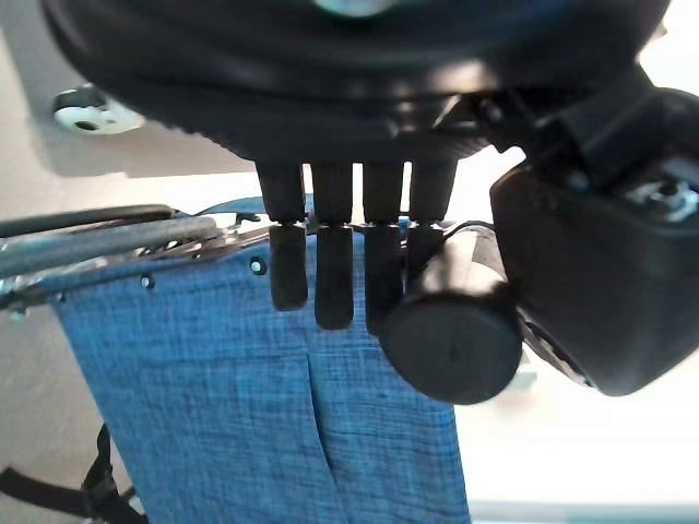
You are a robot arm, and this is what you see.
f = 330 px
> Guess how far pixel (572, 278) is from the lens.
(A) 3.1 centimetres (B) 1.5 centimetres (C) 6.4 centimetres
(C) 6.4 centimetres
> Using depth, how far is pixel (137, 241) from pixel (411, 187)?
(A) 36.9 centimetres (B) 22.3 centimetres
(B) 22.3 centimetres
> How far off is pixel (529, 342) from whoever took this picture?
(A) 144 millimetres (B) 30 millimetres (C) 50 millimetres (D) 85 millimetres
(D) 85 millimetres
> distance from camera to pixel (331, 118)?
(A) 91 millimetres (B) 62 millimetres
(B) 62 millimetres
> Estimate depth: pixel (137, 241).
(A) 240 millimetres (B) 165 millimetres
(A) 240 millimetres
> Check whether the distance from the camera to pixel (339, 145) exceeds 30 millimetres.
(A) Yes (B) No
(A) Yes
